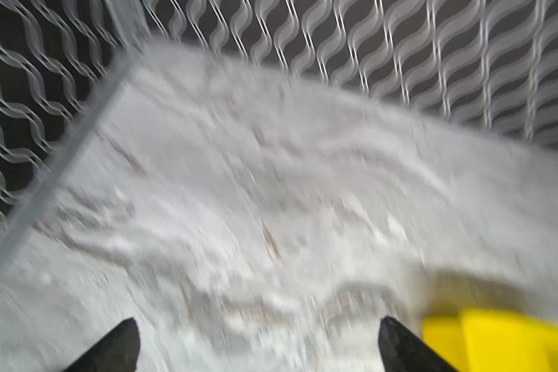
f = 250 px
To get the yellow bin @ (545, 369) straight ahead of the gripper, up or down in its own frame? Down
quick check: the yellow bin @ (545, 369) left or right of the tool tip Right!
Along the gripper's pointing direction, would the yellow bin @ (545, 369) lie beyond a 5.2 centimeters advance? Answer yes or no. Yes
